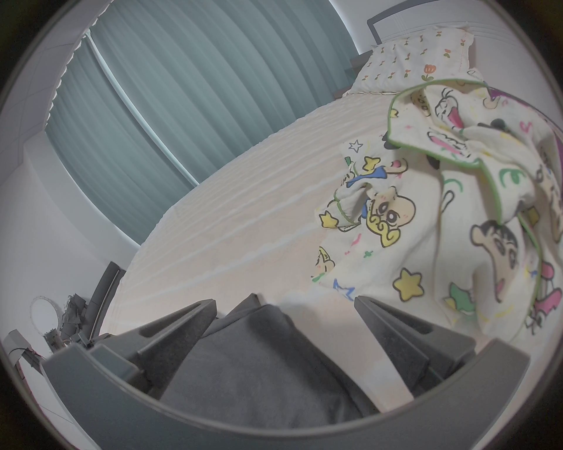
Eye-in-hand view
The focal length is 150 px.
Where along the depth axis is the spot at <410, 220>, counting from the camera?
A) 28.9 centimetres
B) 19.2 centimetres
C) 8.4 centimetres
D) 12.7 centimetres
C
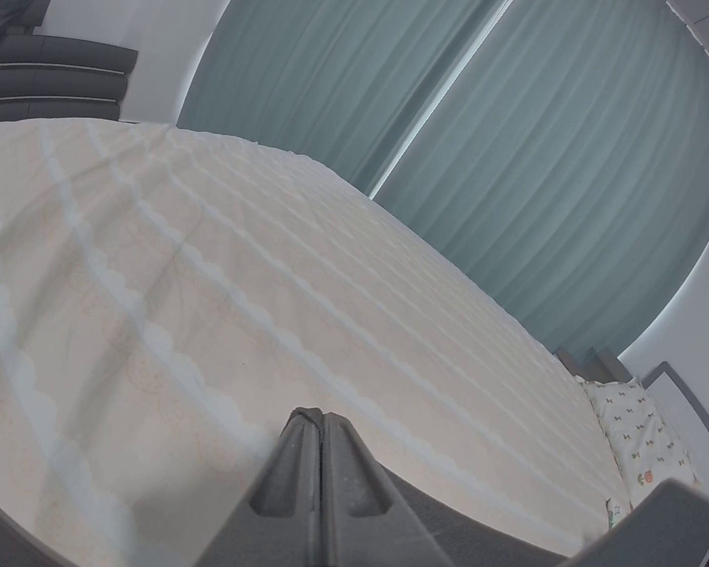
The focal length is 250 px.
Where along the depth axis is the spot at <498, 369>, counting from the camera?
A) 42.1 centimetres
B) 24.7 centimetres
A
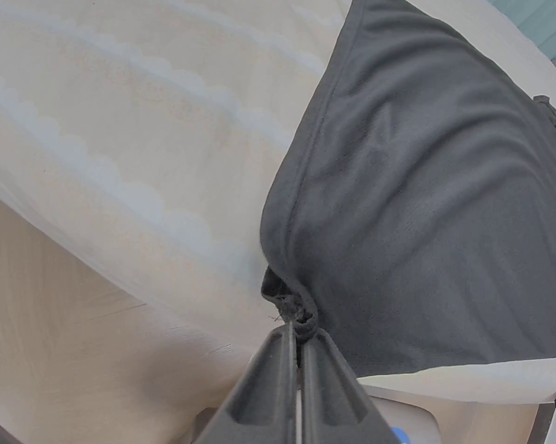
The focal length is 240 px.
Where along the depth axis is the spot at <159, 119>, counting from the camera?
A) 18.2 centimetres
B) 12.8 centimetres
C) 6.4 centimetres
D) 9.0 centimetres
B
